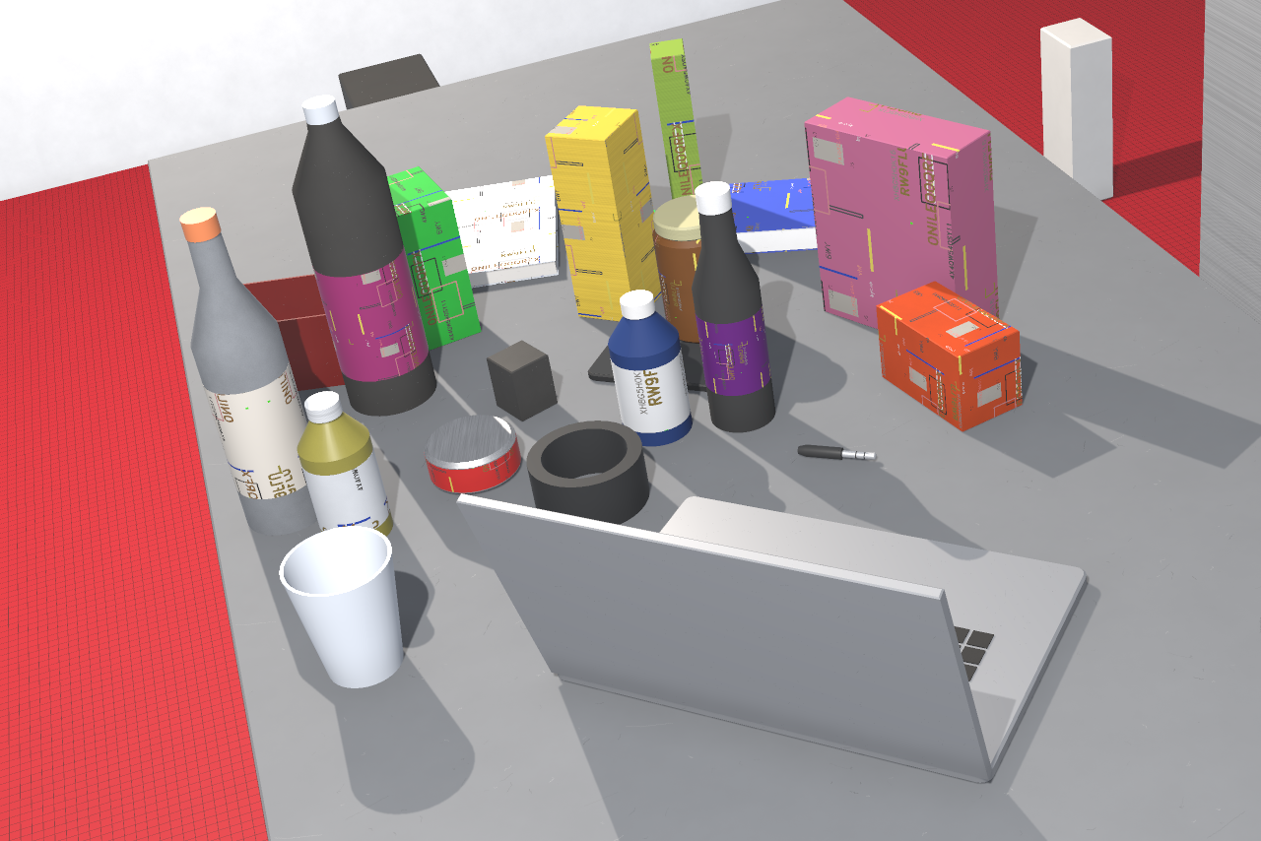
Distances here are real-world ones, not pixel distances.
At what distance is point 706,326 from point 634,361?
0.232 ft

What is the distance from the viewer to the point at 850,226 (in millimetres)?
1740

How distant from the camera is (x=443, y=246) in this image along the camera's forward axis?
1833 millimetres

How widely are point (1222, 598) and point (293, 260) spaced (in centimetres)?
114.5

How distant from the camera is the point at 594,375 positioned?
1.776 metres

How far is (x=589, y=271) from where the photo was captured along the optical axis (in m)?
1.851

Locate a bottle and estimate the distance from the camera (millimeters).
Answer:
[730,320], 1604 millimeters

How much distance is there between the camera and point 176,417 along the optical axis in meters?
3.739

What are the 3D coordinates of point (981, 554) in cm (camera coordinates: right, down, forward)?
(27.7, 10.6, 144.9)

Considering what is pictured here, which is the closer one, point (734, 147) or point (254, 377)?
point (254, 377)

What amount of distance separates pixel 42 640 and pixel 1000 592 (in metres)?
2.197

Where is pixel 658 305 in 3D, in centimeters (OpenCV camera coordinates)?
(2.9, -11.8, 188.7)

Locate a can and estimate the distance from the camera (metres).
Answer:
[472, 454], 1.639 metres

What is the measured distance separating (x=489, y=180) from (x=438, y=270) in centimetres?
38.9

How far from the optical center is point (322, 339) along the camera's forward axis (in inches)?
71.57

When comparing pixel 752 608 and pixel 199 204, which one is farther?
pixel 199 204

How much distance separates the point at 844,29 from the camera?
244.1cm

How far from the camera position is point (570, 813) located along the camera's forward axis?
129.4cm

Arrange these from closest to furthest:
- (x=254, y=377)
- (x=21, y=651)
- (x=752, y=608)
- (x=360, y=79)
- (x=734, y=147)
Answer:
1. (x=752, y=608)
2. (x=254, y=377)
3. (x=734, y=147)
4. (x=21, y=651)
5. (x=360, y=79)
